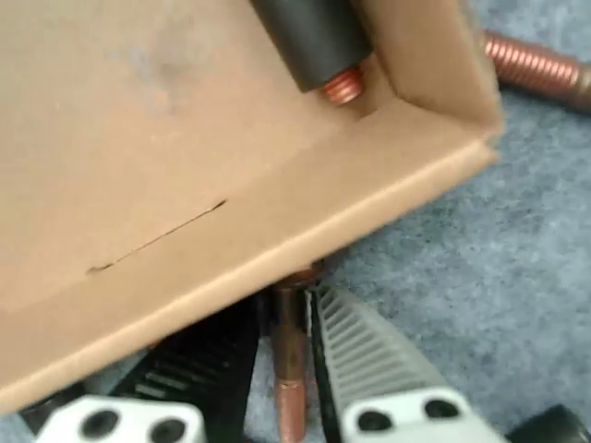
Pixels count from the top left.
- farther object (point (242, 375) | the bare held bolt at (289, 388)): The bare held bolt at (289, 388)
- point (148, 89)-point (446, 359) closer to camera: Point (148, 89)
- camera-nearest of point (84, 193) and point (299, 58): Point (299, 58)
- line length the bare held bolt at (289, 388) to point (144, 73): 9.5 cm
